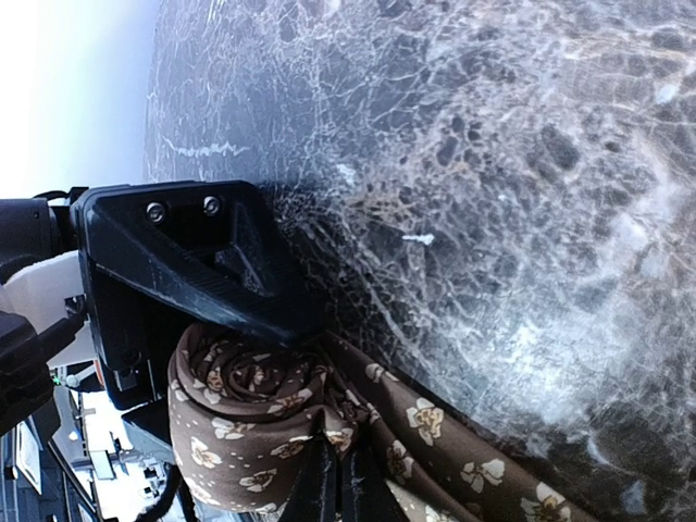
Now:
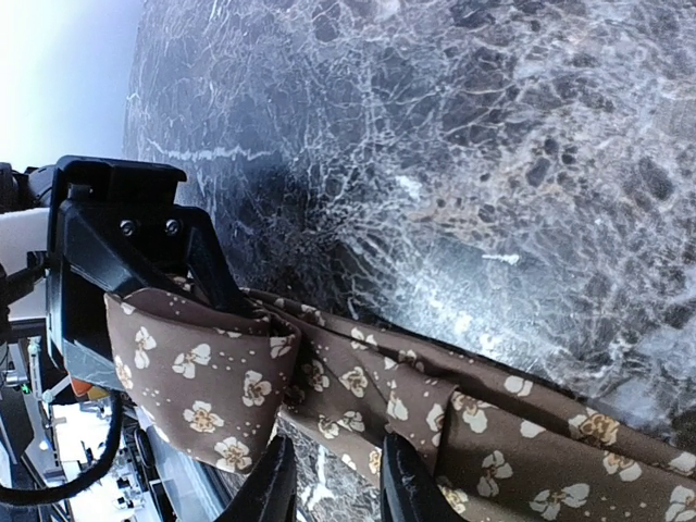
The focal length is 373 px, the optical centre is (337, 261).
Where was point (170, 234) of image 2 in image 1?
moved
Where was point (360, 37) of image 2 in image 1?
[311, 36]
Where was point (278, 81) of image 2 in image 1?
[255, 80]
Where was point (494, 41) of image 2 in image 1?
[411, 27]
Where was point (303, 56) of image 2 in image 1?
[272, 56]
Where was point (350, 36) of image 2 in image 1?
[305, 35]
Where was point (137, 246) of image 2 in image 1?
moved
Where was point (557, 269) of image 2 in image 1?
[466, 248]
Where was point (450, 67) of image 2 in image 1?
[377, 57]
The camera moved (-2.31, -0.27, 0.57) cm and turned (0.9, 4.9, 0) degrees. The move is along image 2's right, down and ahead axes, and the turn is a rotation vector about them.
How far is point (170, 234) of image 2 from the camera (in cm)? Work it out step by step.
Match in image 1: it moved, so can't triangulate
Estimated depth ≈ 12.4 cm
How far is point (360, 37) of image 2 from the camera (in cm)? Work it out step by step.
Match in image 1: (311, 36)
Lens distortion: too large to triangulate
Estimated depth ≈ 9.4 cm
